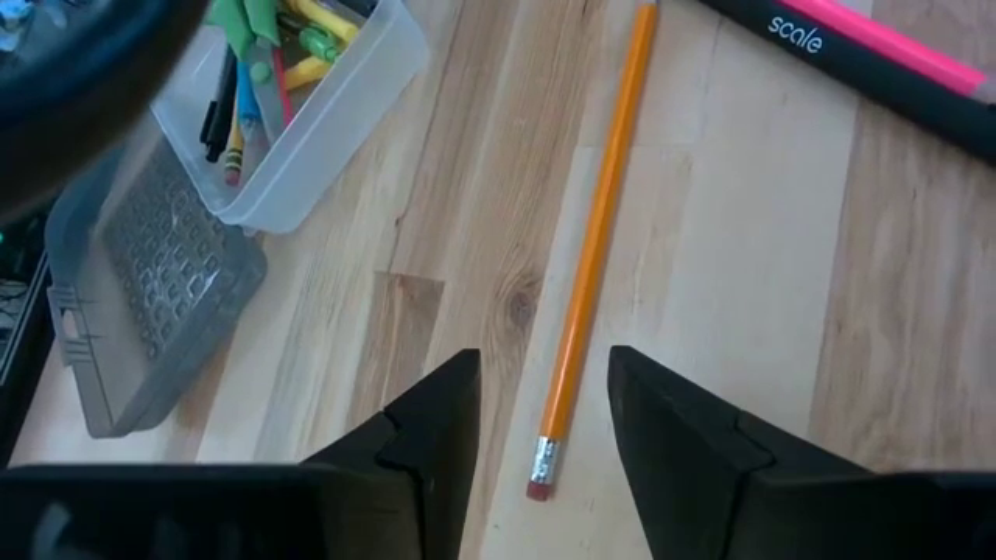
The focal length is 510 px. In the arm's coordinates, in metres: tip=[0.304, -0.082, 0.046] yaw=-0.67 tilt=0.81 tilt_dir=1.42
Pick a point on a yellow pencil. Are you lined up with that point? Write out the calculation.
Yellow pencil: at (565, 381)
Where the gripper would land if it went straight down: (621, 399)
Offset right in the image ~ -0.017 m
Offset up in the image ~ 0.007 m
Image right, in the arm's axes = (cos(yaw), sin(yaw)) = (cos(-0.67), sin(-0.67)) = (0.784, -0.621)
Image up, in the arm's axes = (-sin(yaw), cos(yaw)) = (0.621, 0.784)
Move = offset right * image right + offset up * image up = -0.017 * (0.784, -0.621) + 0.007 * (0.621, 0.784) = (-0.009, 0.016) m
Target = tip + move = (0.304, -0.082) + (-0.009, 0.016) = (0.295, -0.066) m
Length of the move = sqrt((-0.009)**2 + 0.016**2) = 0.018 m
Lined up (within 0.02 m)? 0.018 < 0.02, so yes
